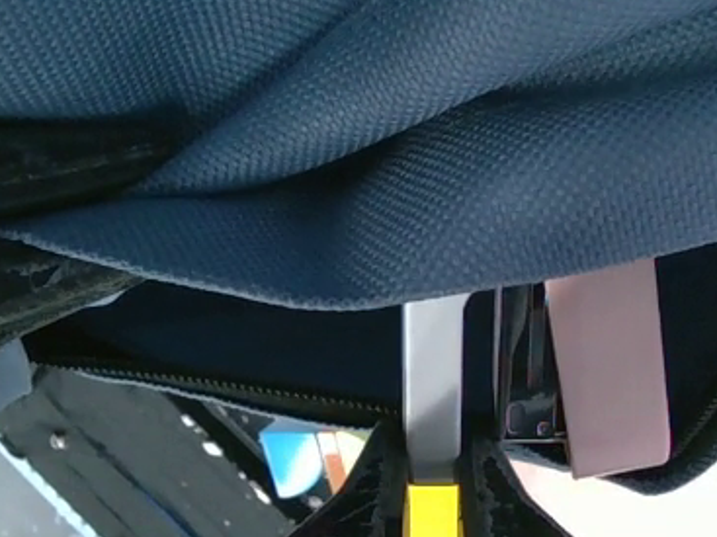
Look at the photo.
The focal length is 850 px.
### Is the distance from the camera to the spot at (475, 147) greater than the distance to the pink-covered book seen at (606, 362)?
No.

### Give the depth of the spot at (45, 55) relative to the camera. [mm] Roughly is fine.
90 mm.

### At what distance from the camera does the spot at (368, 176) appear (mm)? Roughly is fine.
94 mm.

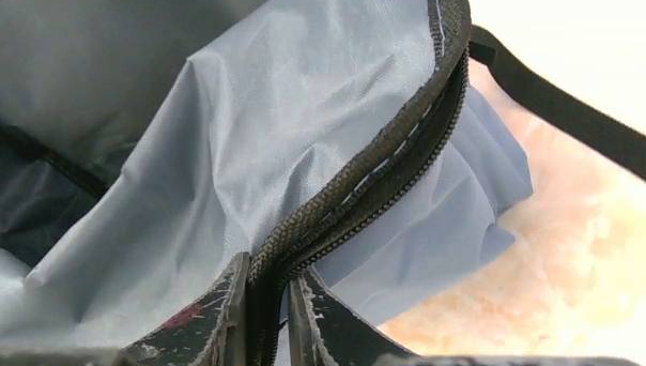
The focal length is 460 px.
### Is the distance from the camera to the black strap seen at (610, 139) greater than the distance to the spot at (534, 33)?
No.

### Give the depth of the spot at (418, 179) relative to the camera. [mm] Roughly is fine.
127 mm.

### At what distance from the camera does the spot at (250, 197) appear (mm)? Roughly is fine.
140 mm.

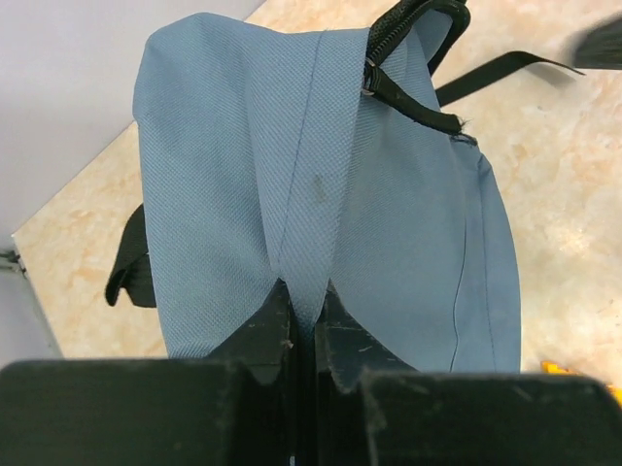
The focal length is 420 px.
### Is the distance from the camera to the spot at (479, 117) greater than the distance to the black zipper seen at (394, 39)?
Yes.

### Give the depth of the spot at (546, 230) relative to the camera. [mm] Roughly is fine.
467 mm.

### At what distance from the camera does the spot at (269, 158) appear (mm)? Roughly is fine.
128 mm.

